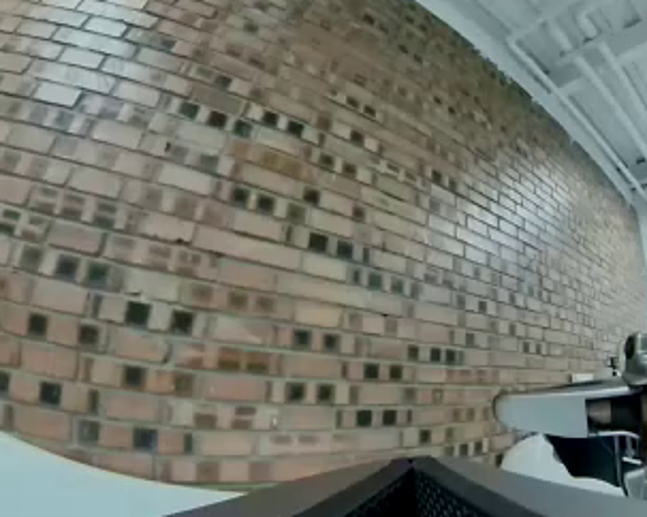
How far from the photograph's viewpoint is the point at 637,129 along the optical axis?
1.74m

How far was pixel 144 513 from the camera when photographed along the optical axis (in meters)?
0.47

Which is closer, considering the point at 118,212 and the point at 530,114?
the point at 118,212

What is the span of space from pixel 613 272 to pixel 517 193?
4.060ft

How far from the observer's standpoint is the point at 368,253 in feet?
2.83

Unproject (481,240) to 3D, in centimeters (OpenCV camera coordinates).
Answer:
(56.8, -7.4, 107.3)

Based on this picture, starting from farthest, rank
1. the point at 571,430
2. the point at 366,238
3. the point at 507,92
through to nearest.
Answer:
the point at 507,92 > the point at 366,238 > the point at 571,430

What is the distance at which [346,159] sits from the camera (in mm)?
910

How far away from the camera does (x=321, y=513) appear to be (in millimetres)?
68

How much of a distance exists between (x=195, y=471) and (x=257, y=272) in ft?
1.44

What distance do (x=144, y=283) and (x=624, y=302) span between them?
8.826 ft

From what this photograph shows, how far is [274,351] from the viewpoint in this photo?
0.71m

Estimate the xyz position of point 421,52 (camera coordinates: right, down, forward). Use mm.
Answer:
(371, -879, 1199)

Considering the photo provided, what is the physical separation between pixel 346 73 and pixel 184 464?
1.15 m

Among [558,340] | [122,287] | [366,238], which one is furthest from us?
[558,340]

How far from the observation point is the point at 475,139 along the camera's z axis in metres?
1.21

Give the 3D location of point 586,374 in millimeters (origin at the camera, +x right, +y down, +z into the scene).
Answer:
(1299, 584, 1205)

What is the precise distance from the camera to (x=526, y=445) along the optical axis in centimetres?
74.3

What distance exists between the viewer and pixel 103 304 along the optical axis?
601mm

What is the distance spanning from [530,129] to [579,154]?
74.6 centimetres

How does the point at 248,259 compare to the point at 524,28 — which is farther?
the point at 524,28

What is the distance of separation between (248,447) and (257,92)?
0.86 m

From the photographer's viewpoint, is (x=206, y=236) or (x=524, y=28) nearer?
(x=206, y=236)
